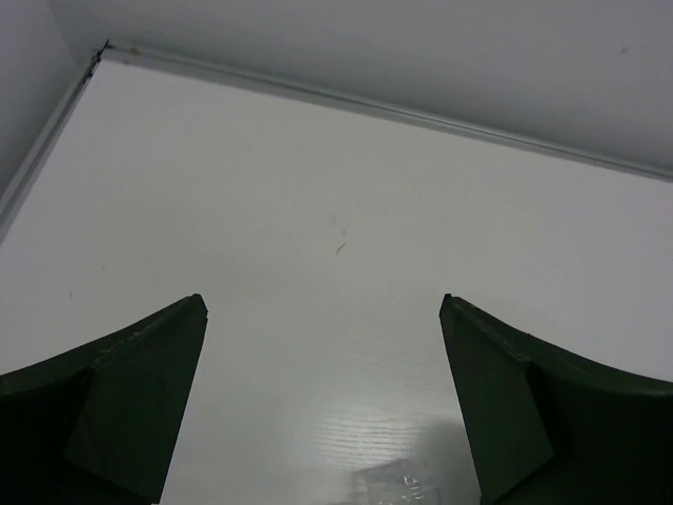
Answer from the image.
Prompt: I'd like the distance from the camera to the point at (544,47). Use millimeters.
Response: 520 mm

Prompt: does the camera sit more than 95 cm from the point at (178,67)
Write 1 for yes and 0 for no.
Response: 0

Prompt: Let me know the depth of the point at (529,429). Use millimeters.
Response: 81 mm

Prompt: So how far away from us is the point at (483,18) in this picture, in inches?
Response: 20 in

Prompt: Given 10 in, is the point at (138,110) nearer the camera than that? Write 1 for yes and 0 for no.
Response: 0

